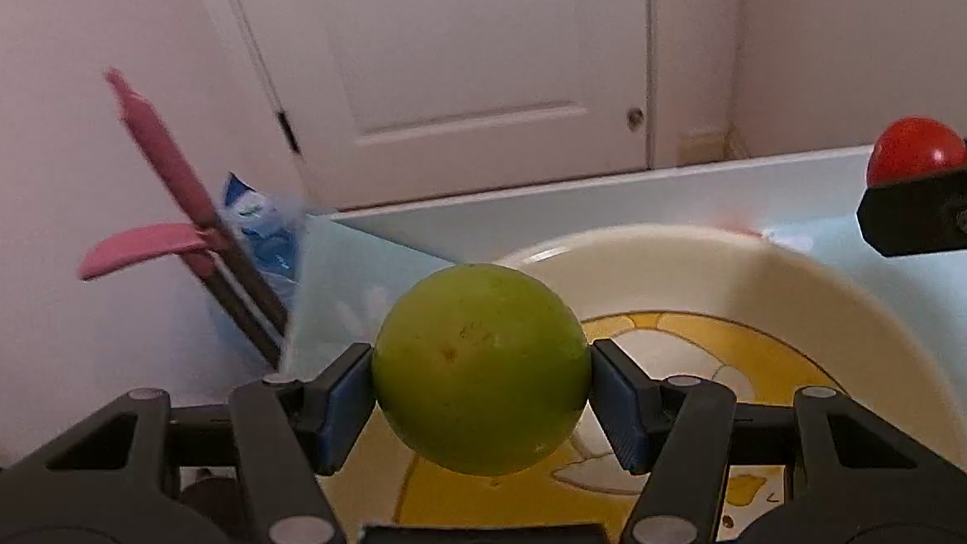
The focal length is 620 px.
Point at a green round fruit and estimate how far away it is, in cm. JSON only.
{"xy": [483, 361], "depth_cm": 12.2}
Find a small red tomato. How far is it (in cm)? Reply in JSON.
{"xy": [913, 146], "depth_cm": 12.5}
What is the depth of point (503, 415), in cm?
12.2
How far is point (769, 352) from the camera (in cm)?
19.8
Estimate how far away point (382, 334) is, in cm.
13.6
